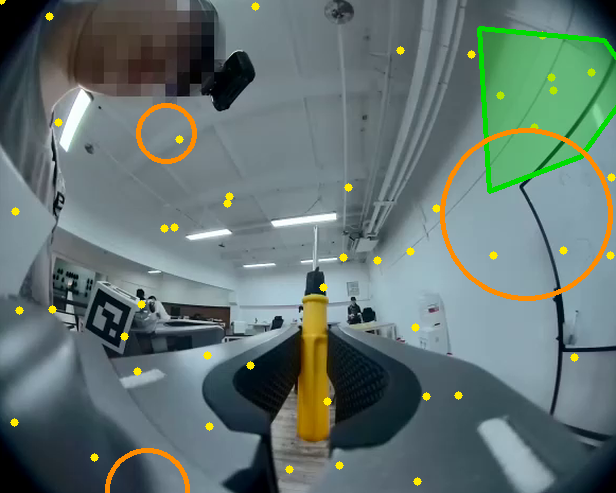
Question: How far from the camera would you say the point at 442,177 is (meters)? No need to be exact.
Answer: approximately 1.4 metres

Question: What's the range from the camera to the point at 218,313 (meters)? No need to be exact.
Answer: approximately 5.4 metres

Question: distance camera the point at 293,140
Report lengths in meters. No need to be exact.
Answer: approximately 2.2 metres

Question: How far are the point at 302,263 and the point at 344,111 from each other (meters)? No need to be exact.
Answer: approximately 4.7 metres

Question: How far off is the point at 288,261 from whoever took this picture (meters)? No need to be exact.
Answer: approximately 5.6 metres

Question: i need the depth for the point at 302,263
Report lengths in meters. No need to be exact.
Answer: approximately 5.6 metres

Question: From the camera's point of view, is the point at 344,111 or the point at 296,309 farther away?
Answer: the point at 296,309

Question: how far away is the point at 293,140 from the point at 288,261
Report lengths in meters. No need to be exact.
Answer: approximately 4.0 metres

